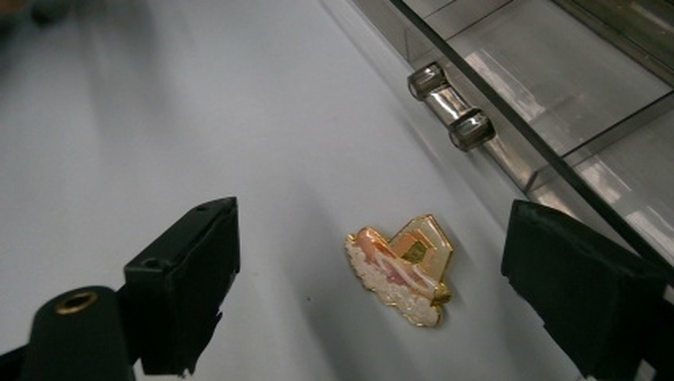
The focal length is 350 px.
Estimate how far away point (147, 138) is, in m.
0.17
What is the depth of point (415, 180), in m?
0.13
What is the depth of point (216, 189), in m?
0.15
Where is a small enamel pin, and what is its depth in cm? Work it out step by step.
Position in the image: (399, 265)
Endpoints: (396, 234), (414, 323)
Size in the image = √((414 - 396)² + (323 - 234)²) = 91 px
True size ≈ 2.8 cm
Depth = focal length × true size / size in the image = 350 × 2.8 / 91 = 10.8 cm
